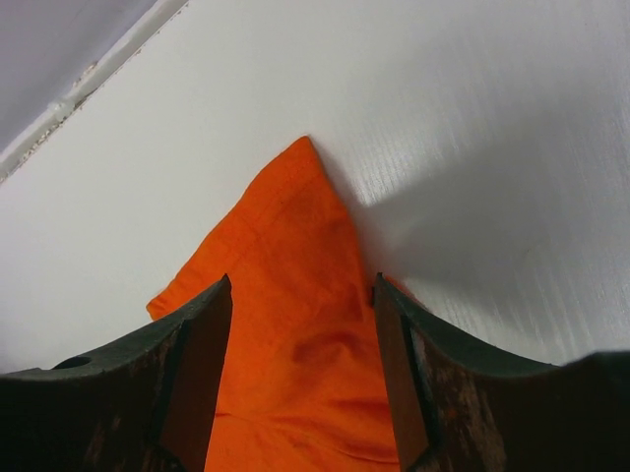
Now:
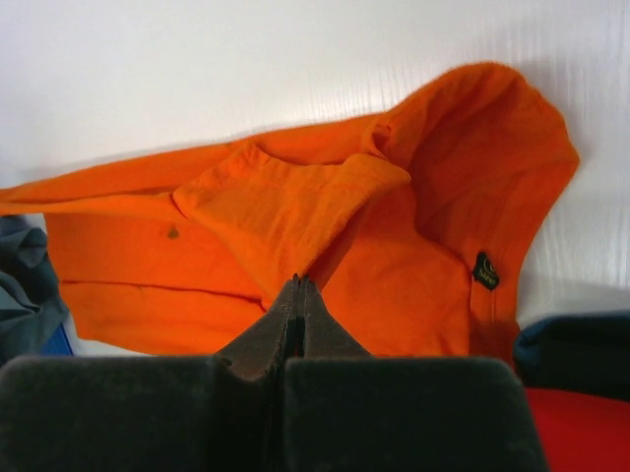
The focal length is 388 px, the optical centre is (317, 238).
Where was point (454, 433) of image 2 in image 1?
on the gripper
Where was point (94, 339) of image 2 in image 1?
out of view
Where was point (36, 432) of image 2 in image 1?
on the gripper
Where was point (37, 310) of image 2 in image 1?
out of view
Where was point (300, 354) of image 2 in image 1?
on the gripper
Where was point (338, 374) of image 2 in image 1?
on the gripper
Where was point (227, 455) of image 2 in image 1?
on the gripper
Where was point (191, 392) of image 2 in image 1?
on the gripper
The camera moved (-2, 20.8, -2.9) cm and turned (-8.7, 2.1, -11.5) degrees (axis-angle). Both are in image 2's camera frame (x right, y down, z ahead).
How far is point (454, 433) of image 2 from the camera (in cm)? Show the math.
In image 1: it moves with the camera, so can't triangulate
Depth by eye: about 3.0 cm
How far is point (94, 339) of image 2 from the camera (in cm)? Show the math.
In image 1: out of view, so can't triangulate
Depth by eye: about 54.3 cm
